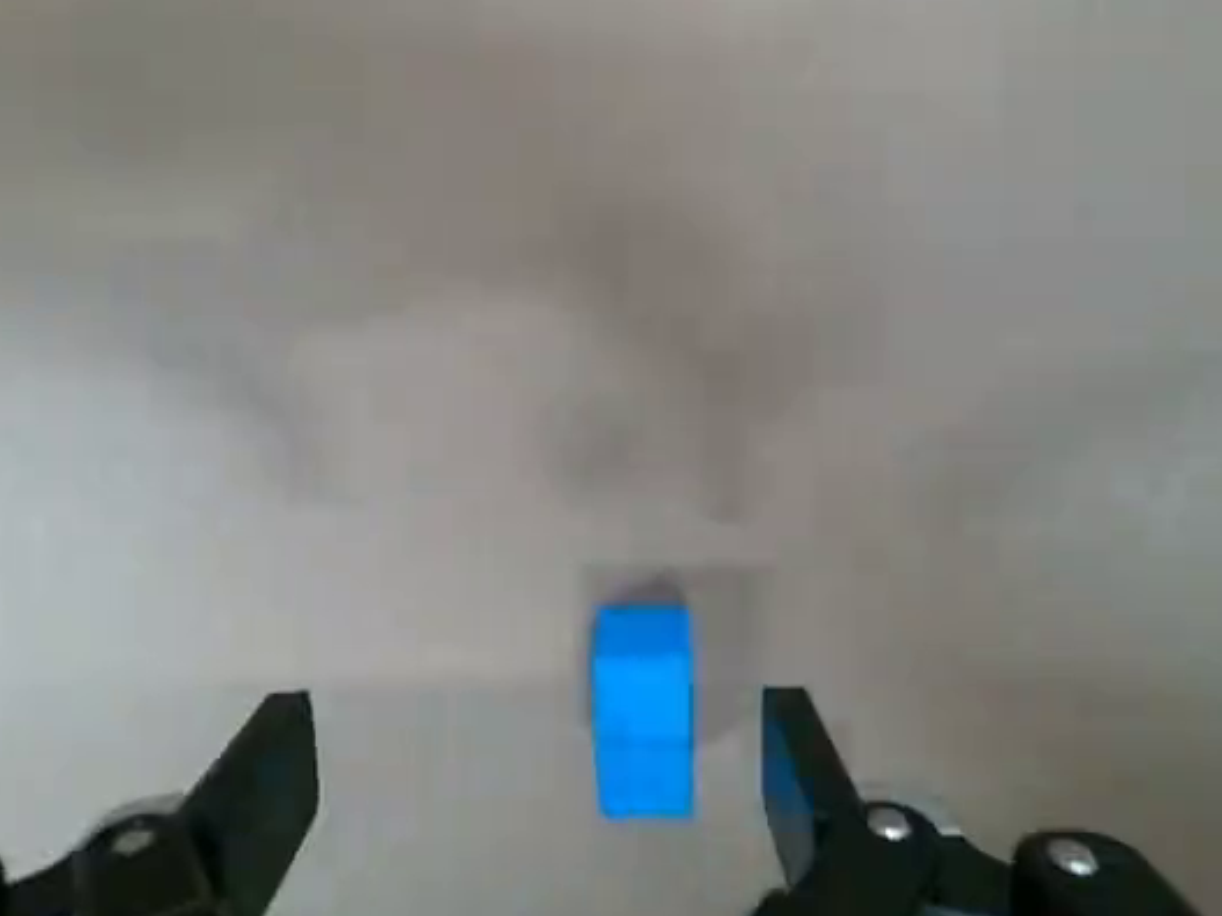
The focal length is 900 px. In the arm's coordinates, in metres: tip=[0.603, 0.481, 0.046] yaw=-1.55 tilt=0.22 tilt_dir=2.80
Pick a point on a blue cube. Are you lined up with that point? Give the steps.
Blue cube: pixel (645, 710)
Spot straight below the gripper: (567, 594)
Error right in the image ≈ 0.017 m
Error up in the image ≈ -0.010 m
Image right, in the arm's axes = (cos(yaw), sin(yaw)) = (cos(-1.55), sin(-1.55)) = (0.021, -1.000)
Image up, in the arm's axes = (-sin(yaw), cos(yaw)) = (1.000, 0.021)
Move = error right · image right + error up · image up = 0.017 · (0.021, -1.000) + (-0.010) · (1.000, 0.021) = (-0.010, -0.017) m
New position = tip + move = (0.603, 0.481) + (-0.010, -0.017) = (0.593, 0.464) m
Distance to move = √((-0.010)² + (-0.017)²) = 0.01972 m
Lined up (within 0.02 m)? 0.01972 < 0.02, so yes
